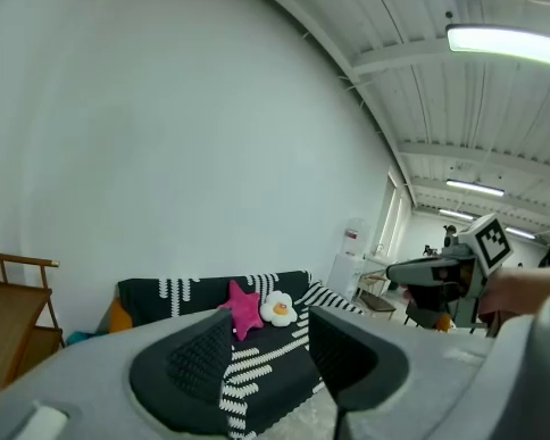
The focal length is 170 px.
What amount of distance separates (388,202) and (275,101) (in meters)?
3.676

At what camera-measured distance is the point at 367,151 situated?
2.176 m

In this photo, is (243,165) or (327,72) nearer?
(243,165)

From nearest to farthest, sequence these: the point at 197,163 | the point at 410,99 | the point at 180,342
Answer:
1. the point at 180,342
2. the point at 197,163
3. the point at 410,99

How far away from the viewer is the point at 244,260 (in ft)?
3.971

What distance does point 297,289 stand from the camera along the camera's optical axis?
1.536 metres

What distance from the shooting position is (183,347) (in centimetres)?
6.1

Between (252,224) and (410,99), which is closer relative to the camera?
(252,224)

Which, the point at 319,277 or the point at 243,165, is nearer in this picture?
the point at 243,165

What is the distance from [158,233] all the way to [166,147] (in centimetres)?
45.0

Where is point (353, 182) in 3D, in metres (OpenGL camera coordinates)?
(1.002, 0.481, -2.046)

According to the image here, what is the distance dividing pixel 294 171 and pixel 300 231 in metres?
0.541

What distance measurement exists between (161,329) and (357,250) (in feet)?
7.409

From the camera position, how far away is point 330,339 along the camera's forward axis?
0.082m

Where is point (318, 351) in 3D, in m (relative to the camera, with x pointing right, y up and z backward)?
(0.028, -0.084, -0.091)

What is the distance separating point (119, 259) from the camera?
2.271ft

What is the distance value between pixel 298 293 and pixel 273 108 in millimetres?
1578

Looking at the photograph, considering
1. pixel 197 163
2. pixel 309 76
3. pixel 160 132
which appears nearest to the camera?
pixel 160 132

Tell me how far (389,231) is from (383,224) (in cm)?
77.6

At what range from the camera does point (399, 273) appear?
22.3 centimetres

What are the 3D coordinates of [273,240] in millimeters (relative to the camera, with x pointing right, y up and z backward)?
(-14, -162, -1353)

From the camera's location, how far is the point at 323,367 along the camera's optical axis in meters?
0.086

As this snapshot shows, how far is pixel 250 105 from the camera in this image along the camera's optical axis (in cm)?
99.9
